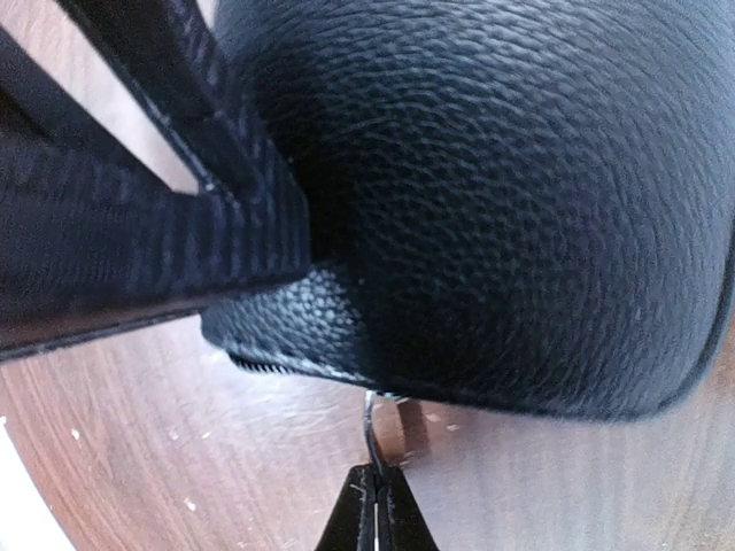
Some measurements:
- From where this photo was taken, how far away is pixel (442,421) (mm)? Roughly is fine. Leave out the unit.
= 91
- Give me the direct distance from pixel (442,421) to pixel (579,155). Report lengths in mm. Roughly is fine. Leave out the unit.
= 69
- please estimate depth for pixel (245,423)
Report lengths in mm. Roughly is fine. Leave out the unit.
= 99
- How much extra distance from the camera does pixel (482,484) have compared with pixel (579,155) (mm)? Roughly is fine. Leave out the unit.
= 28
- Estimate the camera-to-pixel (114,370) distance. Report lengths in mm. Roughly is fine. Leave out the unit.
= 103
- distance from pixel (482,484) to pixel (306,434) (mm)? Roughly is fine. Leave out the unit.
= 51
